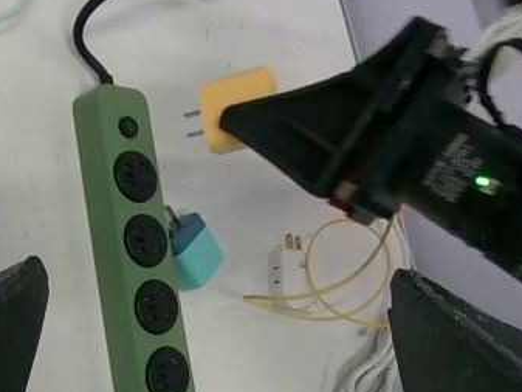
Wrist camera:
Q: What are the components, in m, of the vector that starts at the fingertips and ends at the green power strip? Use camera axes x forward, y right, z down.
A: (0.255, -0.069, -0.011)
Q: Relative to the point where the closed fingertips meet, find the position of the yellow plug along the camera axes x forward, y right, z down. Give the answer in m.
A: (0.189, 0.012, -0.085)
